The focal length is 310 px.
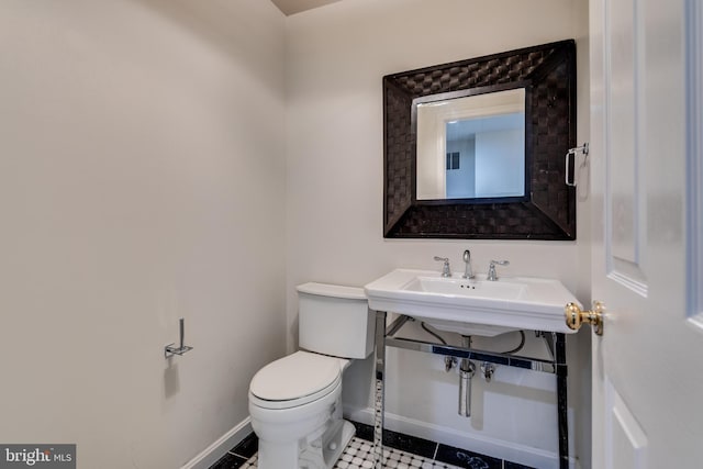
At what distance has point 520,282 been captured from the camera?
1408mm

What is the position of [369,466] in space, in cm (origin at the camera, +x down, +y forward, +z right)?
(110, 150, 9)

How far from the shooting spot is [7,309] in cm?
86

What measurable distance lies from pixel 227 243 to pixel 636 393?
154cm

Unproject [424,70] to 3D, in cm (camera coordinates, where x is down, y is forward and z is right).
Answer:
(-84, 162, 38)

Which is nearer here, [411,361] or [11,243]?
[11,243]

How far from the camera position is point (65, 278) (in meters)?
0.98

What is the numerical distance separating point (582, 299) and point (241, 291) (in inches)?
62.8

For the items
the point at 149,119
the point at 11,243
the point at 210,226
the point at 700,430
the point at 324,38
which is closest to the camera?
the point at 700,430

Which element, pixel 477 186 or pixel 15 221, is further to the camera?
pixel 477 186

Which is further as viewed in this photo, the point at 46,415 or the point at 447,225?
the point at 447,225

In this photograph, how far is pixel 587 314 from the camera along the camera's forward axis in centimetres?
64

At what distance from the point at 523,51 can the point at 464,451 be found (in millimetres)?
1932

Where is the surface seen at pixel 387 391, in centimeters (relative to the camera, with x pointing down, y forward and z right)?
(87, 174, 20)

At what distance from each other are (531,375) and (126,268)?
1.76 m

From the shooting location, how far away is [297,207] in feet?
6.45

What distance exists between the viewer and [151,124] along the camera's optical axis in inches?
48.1

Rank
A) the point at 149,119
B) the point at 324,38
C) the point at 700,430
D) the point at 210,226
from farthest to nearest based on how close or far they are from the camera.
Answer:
the point at 324,38, the point at 210,226, the point at 149,119, the point at 700,430

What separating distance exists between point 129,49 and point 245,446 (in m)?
1.85

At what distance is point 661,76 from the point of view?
37cm

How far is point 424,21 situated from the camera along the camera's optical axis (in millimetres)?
1624

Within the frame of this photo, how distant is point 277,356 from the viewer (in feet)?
6.36

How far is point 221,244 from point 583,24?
1.85m
